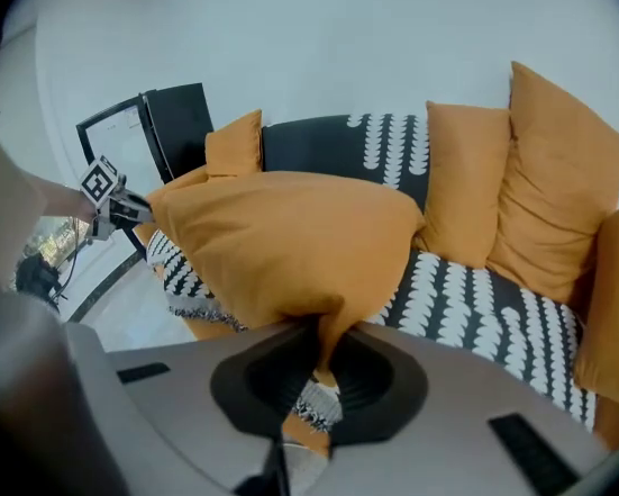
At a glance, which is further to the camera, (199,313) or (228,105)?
(228,105)

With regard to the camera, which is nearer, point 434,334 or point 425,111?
point 434,334

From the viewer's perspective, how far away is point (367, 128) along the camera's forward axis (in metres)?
0.394

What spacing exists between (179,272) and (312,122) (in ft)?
2.067

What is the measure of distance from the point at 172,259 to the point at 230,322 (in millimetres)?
334

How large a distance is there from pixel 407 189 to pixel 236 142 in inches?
26.36

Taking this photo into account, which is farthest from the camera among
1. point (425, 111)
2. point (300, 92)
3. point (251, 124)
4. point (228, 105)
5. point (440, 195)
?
point (228, 105)

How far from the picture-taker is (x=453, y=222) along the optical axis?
0.866 feet

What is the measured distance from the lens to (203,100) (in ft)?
2.368

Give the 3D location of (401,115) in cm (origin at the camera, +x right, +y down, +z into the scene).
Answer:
(24.7, -35.9, 34.4)

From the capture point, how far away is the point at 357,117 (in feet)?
1.331

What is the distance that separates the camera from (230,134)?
2.017 ft

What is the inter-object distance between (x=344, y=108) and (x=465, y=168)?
0.409 m

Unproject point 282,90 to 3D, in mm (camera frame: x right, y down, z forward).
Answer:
(-113, -595, 494)

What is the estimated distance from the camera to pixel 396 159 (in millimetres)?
383

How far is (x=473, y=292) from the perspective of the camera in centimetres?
23.2

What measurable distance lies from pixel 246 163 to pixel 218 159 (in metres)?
0.182

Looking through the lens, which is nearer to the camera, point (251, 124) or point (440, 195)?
point (440, 195)

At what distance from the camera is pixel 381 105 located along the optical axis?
37.1 centimetres

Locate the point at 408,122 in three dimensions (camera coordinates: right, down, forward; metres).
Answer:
(0.254, -0.325, 0.330)

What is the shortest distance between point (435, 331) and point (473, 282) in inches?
5.66

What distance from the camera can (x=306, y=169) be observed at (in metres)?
0.557

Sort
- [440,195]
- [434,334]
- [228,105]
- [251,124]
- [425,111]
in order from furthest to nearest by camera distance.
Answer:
[228,105]
[251,124]
[425,111]
[440,195]
[434,334]
